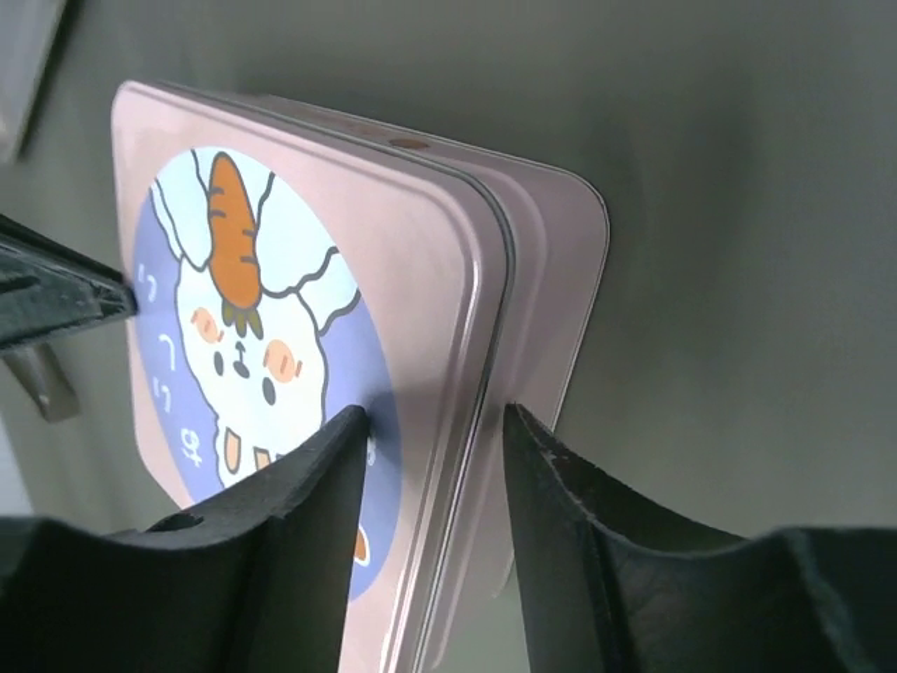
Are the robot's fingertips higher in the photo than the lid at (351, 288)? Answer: nope
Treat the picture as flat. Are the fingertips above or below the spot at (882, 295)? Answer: below
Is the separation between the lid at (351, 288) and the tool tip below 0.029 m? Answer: nope
